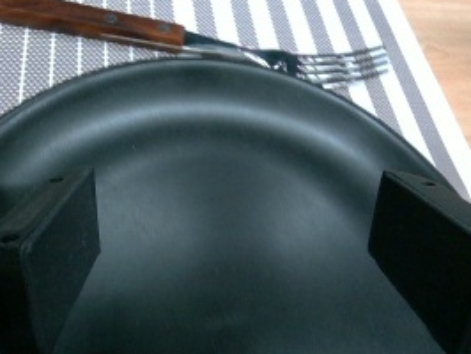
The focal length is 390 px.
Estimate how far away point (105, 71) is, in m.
0.155
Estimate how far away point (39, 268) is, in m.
0.069
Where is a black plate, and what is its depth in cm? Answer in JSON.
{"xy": [239, 300], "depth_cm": 14.6}
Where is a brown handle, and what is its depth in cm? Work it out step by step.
Position in the image: (13, 7)
Opposite edges: (80, 34), (85, 6)
Apparent span = sqrt((85 - 80)^2 + (34 - 6)^2) = 28 px
True span: about 1.4 cm
Distance from the camera = focal length * true span / apparent span = 390 * 1.4 / 28 = 19.5 cm
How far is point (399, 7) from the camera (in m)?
0.248
